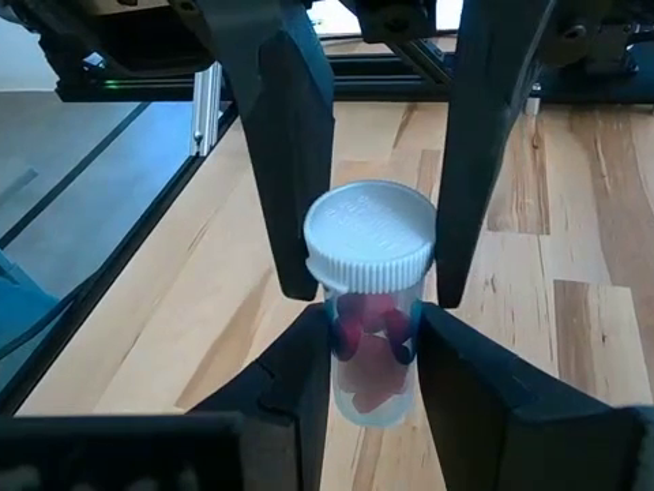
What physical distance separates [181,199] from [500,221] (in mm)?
273

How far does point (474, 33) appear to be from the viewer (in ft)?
0.24

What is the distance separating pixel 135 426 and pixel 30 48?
3168mm

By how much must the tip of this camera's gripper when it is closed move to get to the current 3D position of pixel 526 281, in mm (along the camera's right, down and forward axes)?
(117, 5, 175)

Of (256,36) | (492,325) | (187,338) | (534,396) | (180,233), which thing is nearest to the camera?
(534,396)

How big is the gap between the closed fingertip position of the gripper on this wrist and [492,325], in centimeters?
18.4

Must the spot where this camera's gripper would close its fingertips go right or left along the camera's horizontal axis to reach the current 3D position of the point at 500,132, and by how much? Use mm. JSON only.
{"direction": "right", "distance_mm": 17}

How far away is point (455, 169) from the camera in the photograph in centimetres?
7.9

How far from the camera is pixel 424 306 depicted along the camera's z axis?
4.03 inches

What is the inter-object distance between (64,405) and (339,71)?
0.42 metres

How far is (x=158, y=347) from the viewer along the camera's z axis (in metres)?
0.29

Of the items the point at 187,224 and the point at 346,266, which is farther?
the point at 187,224

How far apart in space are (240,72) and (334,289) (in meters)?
0.05

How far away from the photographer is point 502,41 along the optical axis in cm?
7.2

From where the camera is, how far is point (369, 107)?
46.5 centimetres

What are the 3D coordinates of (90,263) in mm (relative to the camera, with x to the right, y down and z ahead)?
(-801, 63, 1504)

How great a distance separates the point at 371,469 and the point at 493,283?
0.14 metres

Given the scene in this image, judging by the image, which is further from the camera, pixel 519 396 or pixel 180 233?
pixel 180 233

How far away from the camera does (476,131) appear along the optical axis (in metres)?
0.08

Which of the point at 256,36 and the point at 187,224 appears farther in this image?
the point at 187,224

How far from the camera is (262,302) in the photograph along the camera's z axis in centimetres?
30.7

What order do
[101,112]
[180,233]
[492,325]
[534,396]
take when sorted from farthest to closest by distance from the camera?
[101,112] → [180,233] → [492,325] → [534,396]

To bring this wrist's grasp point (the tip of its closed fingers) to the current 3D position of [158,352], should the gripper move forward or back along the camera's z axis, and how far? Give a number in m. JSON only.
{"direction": "forward", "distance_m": 0.183}

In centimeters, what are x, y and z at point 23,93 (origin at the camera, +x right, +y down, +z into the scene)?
(-182.3, -91.3, 266.6)

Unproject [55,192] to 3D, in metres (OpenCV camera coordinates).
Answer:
(-1.129, -0.218, 1.843)

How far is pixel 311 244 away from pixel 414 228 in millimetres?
20

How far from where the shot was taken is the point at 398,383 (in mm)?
104
